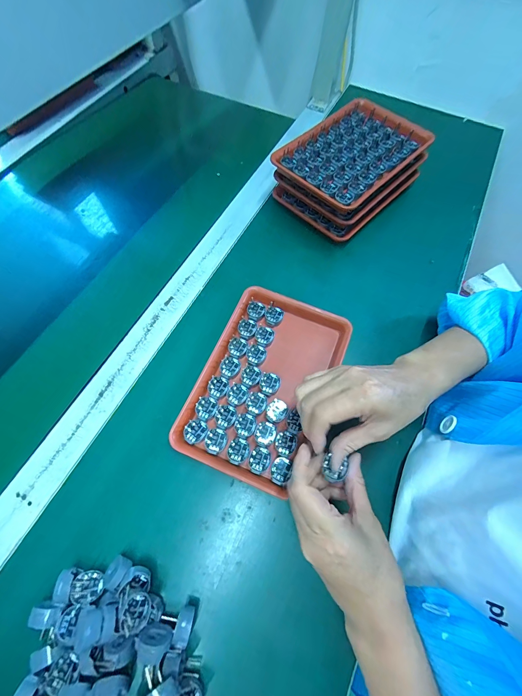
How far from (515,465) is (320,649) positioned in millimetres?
250

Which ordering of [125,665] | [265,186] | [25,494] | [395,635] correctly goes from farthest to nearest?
[265,186]
[25,494]
[125,665]
[395,635]

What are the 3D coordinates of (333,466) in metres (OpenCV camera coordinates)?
(0.068, 0.111, 0.276)

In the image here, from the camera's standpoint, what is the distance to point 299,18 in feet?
2.113

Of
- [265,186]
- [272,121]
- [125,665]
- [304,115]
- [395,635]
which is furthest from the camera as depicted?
[272,121]

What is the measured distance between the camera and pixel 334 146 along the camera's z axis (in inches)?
18.28

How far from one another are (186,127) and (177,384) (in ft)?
2.841

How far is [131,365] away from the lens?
385mm

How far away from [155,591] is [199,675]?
78 mm

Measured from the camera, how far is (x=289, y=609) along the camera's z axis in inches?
11.53

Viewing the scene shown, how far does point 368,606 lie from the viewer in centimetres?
22.3

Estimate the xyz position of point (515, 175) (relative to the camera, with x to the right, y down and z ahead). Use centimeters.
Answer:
(64.6, -43.8, 74.6)

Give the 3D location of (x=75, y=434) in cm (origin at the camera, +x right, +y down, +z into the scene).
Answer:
(-22.0, 10.3, 34.8)

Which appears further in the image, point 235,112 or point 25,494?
point 235,112

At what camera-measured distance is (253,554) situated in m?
0.308

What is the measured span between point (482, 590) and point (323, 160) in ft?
1.730

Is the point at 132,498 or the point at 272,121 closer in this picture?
the point at 132,498

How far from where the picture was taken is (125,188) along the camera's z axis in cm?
104.3

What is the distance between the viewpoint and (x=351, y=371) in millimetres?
268

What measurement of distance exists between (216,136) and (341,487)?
38.83 inches

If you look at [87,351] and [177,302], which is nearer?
[177,302]

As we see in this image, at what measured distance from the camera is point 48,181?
90.2cm

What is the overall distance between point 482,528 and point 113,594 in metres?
0.321
